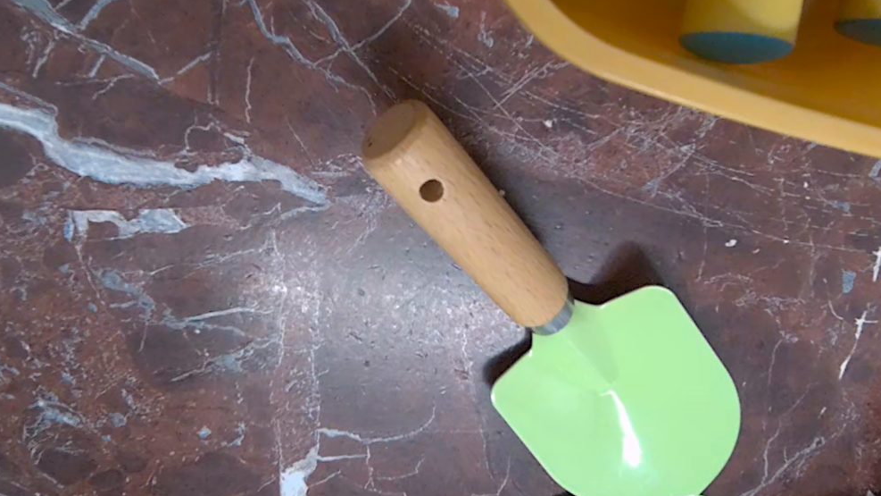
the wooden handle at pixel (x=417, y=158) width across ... 2.1cm.
